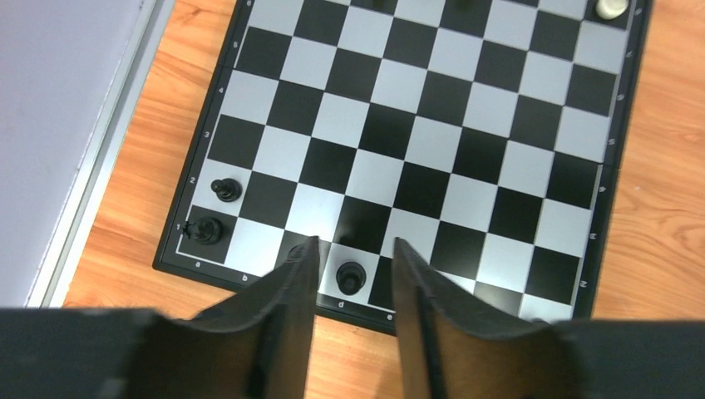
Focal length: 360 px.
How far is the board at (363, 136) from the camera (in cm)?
24.0
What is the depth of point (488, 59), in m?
0.243
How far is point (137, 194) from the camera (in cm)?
25.0
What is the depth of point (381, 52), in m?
0.243
